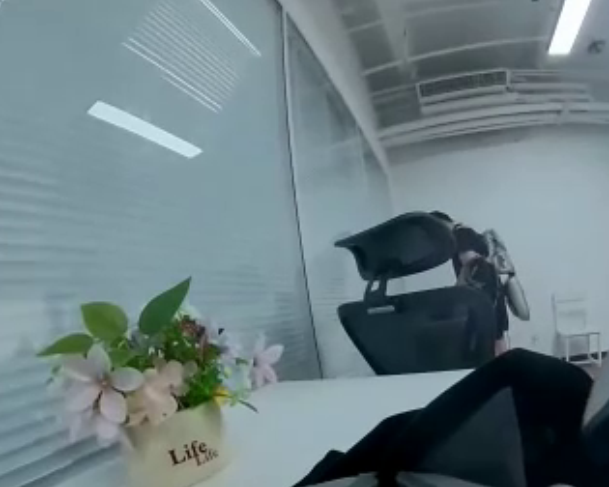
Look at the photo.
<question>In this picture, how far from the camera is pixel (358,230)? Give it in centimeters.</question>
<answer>Roughly 170.9 centimeters.</answer>
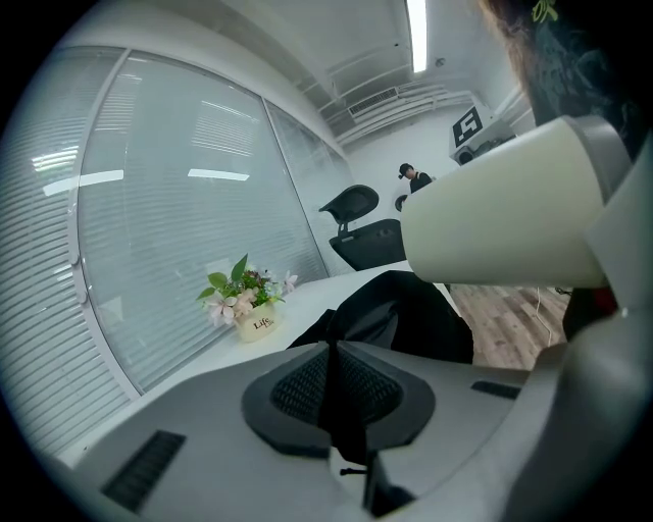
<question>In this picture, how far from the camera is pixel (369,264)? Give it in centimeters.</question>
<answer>Roughly 89.0 centimeters.</answer>
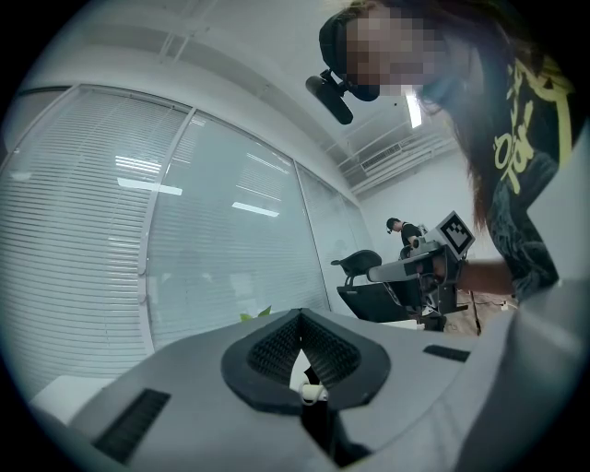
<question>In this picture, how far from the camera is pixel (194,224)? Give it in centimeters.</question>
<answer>Roughly 54.1 centimeters.</answer>
